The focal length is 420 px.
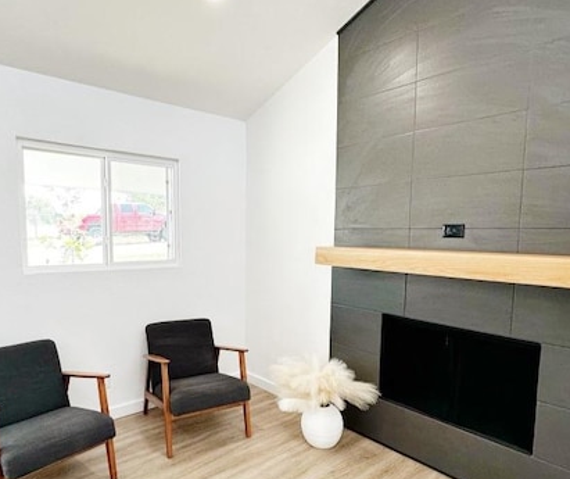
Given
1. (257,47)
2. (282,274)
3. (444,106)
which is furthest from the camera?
(282,274)

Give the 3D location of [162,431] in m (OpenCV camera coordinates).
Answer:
(-0.94, 1.49, 3.19)

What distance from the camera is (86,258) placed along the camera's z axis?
335 cm

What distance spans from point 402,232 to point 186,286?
6.65 ft

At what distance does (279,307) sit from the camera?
12.6 ft

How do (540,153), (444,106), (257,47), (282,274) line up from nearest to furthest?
(540,153) < (444,106) < (257,47) < (282,274)

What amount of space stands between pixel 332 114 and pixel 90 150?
6.18ft

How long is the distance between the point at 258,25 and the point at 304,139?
0.93 m

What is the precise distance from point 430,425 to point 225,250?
2401 millimetres

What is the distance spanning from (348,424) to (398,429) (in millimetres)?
491

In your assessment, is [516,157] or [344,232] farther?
[344,232]

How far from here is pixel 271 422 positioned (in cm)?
331

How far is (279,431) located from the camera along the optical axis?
316 cm

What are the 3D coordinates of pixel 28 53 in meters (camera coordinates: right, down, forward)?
(-1.62, -1.16, 2.82)

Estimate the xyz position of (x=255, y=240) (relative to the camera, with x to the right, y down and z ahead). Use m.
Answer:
(-0.28, 0.03, 4.11)

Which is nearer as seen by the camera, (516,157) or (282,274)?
(516,157)

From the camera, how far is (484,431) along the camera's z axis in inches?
93.3

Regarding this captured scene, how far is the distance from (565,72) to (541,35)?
251 mm

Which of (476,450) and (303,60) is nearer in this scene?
(476,450)

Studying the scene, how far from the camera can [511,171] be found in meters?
2.29

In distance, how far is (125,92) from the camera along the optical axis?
3.40 metres

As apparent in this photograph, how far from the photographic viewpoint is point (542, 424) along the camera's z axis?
210cm

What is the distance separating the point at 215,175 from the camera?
3981 mm
